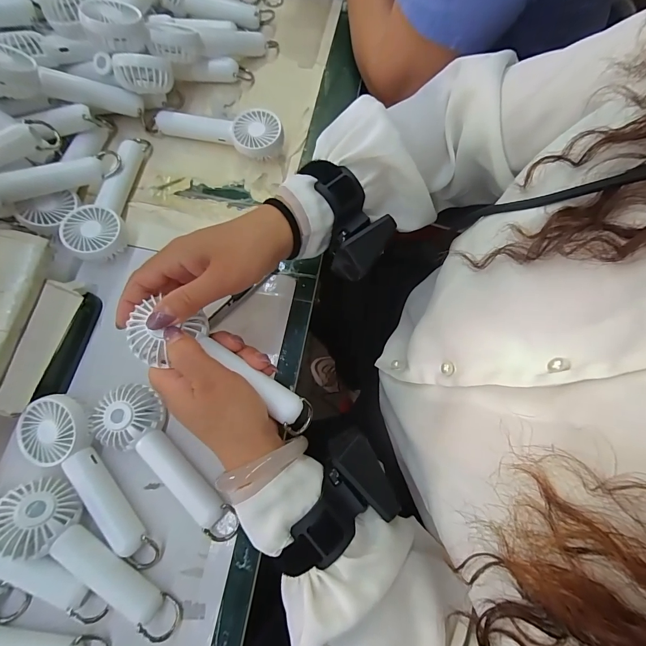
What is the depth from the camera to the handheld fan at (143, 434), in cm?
30.5
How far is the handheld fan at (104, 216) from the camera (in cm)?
37.5
